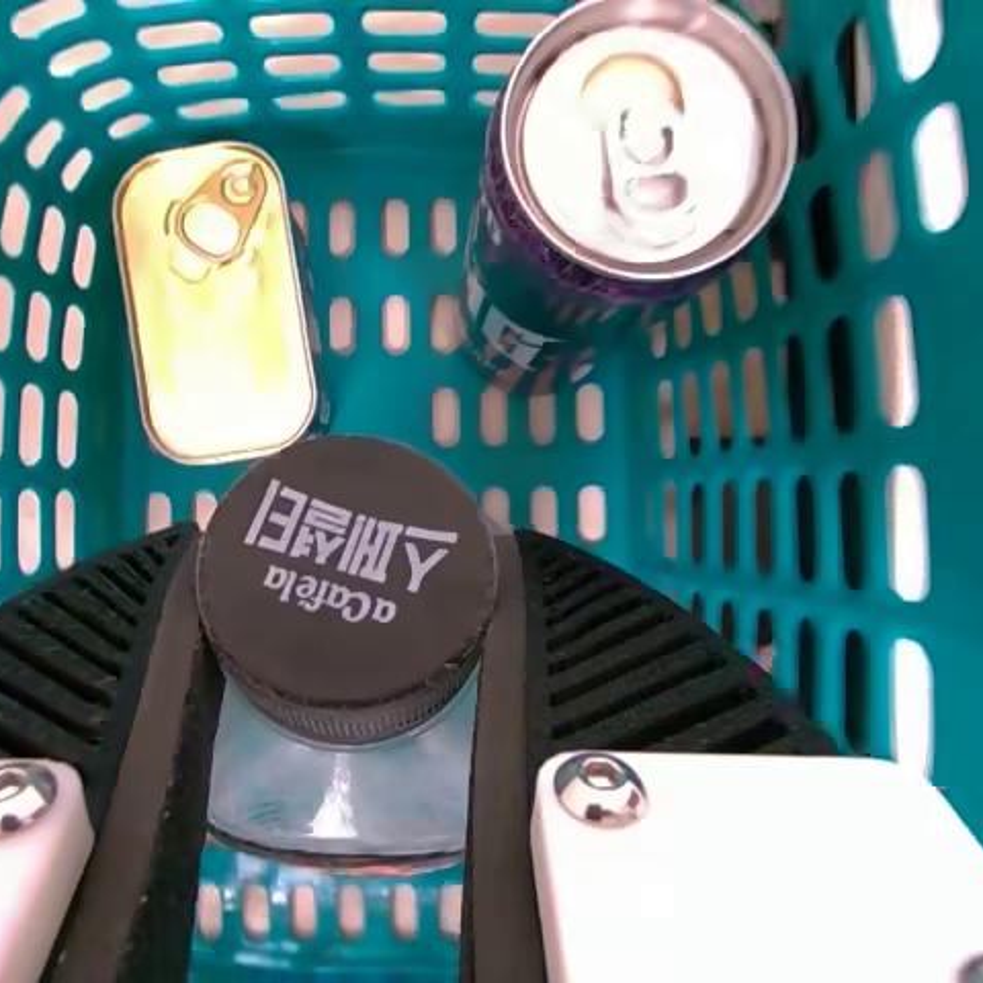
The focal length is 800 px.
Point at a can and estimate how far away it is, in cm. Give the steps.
Pixel: (209, 244)
Edges: (196, 145), (242, 457)
Span in pixels = √((242 - 196)² + (457 - 145)²) = 315 px
True span ≈ 10.1 cm
Depth = focal length × true span / span in pixels = 800 × 10.1 / 315 = 25.7 cm
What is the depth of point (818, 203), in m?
0.176
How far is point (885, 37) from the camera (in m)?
0.153
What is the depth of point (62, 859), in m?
0.064
